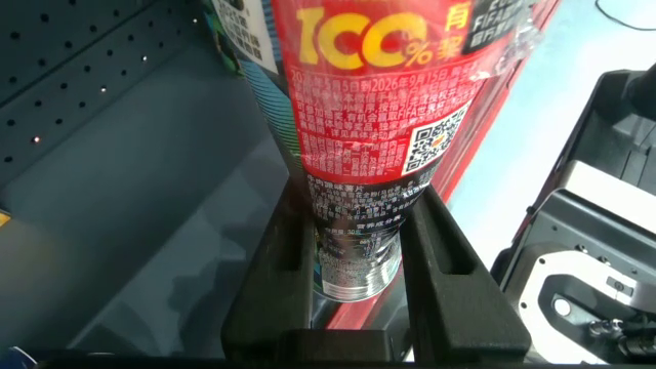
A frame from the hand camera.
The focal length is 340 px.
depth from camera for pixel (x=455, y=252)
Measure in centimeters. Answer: 8.0 cm from the camera.
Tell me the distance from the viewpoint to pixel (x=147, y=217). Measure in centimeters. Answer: The camera is 26.5 cm from pixel (x=147, y=217).
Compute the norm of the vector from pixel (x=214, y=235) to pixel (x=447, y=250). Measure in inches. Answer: They're about 8.3 in apart.
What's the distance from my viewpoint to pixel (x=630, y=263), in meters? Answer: It's about 0.388 m away.
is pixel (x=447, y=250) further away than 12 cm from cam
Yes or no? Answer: No
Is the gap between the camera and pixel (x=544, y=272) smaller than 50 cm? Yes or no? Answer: Yes
